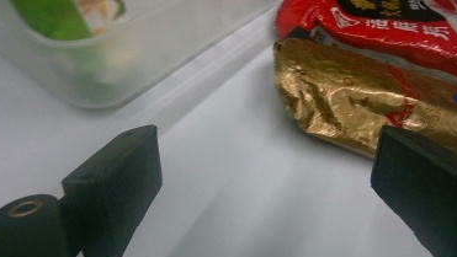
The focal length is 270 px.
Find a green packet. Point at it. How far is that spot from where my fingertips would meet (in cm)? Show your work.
Where the fingertips would meet: pixel (260, 136), depth: about 10.8 cm
Green packet: pixel (64, 20), depth: about 11.0 cm
Forward = object depth - fingertip depth = 11.0 - 10.8 = 0.2 cm
Right of the fingertips: about -8.1 cm
Down from the fingertips: about -4.8 cm
Straight-line distance = sqrt(forward^2 + right^2 + down^2) = sqrt(0.2^2 + (-8.1)^2 + (-4.8)^2) = 9.4 cm
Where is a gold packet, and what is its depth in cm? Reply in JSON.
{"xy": [349, 95], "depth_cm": 15.5}
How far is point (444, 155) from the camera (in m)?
0.076
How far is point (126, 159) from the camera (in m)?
0.076
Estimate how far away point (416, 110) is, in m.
0.153
